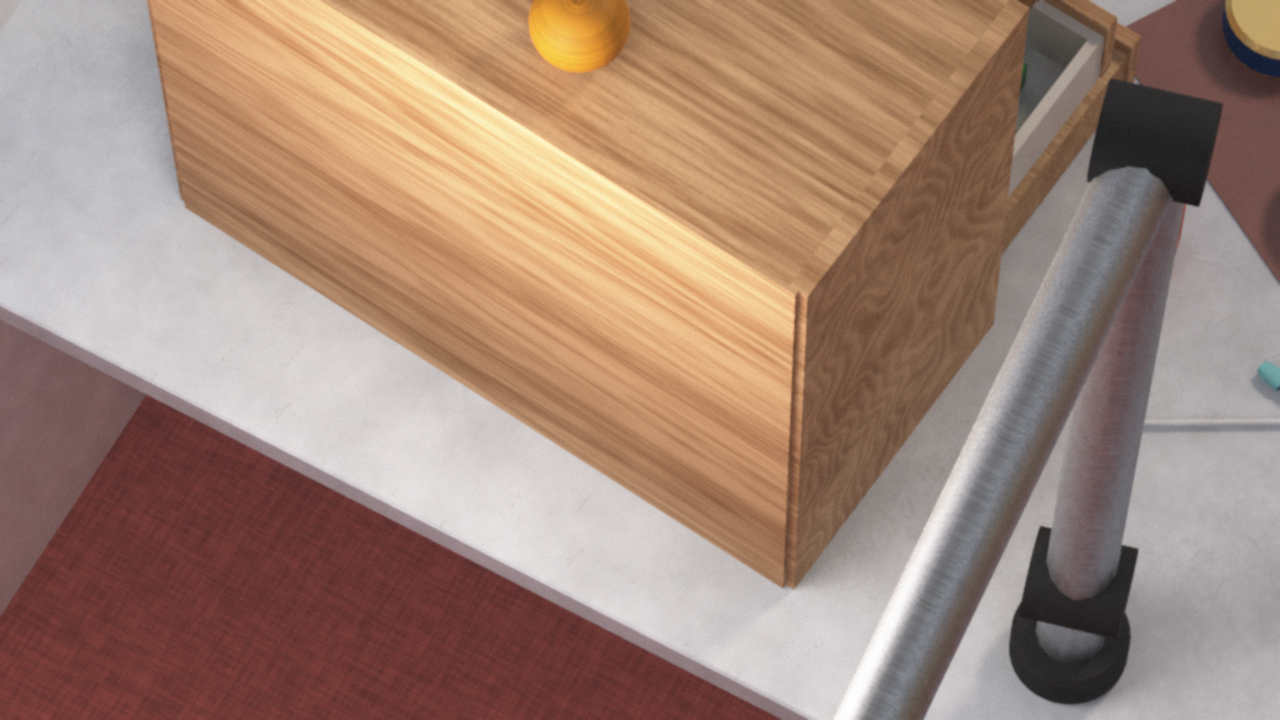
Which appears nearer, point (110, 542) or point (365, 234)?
point (365, 234)

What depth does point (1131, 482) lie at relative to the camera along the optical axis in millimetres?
3577

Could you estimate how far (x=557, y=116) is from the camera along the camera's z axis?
3.497 m

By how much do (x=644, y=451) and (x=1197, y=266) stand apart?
0.427 metres

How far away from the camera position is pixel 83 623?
4.638m

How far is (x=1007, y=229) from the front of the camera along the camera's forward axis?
390.7 cm

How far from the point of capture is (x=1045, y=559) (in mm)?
3691

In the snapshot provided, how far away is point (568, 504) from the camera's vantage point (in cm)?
386.9

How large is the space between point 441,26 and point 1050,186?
0.593 metres

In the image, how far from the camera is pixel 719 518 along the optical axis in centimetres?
381.0

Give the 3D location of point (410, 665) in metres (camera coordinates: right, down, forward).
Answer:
(-0.185, 0.247, 4.620)

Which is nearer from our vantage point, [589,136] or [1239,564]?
[589,136]

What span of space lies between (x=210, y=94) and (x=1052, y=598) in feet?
2.117

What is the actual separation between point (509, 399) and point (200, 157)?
0.266 m

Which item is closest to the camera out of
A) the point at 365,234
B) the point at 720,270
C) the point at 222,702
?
the point at 720,270

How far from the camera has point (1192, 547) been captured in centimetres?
385.2

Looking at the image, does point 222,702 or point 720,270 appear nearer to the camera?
point 720,270

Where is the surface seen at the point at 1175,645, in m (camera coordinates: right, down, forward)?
(0.358, 0.191, 3.821)

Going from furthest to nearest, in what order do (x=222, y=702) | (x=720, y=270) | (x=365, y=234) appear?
(x=222, y=702) → (x=365, y=234) → (x=720, y=270)

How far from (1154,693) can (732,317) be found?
47.0 centimetres

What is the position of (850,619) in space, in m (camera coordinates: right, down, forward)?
(0.141, 0.174, 3.831)

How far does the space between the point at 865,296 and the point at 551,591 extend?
1.307 feet

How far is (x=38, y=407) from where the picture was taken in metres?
4.487
